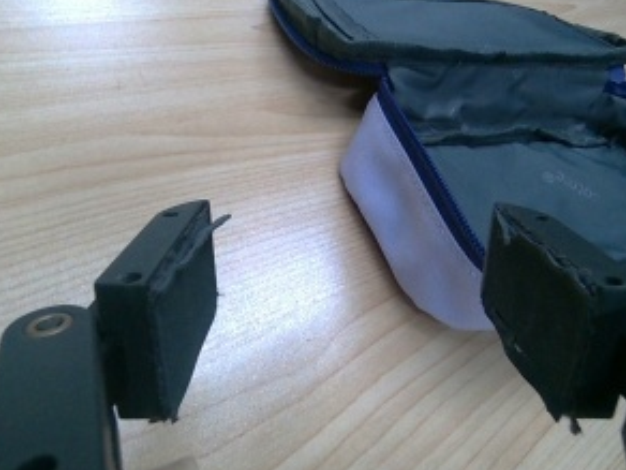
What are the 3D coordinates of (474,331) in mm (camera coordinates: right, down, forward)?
(67, 40, 191)

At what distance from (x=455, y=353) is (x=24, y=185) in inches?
6.72

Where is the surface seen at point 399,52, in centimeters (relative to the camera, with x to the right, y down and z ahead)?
(4.0, -8.4, 21.6)

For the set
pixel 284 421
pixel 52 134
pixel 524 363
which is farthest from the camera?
pixel 52 134

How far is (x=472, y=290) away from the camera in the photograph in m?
0.159

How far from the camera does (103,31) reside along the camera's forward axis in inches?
8.37

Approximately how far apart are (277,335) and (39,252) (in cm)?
8.3

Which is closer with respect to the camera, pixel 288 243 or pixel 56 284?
pixel 56 284

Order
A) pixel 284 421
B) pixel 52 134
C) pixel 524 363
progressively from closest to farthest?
pixel 524 363, pixel 284 421, pixel 52 134

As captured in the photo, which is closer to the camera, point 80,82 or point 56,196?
point 56,196

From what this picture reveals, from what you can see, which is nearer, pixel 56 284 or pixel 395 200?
pixel 56 284

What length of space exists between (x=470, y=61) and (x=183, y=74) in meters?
0.140

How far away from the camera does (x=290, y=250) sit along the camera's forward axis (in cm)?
18.4

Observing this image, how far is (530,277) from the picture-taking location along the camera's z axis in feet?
0.285

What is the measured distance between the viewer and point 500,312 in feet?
0.325

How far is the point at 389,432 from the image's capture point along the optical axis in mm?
158

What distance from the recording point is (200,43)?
9.00 inches

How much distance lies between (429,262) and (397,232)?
0.020m

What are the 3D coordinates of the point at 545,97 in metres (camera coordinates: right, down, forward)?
(0.134, -0.079, 0.266)

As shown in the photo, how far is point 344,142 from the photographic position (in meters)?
0.225

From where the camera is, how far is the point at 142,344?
0.073 m

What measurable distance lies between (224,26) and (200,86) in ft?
0.157

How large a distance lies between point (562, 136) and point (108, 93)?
0.247 metres
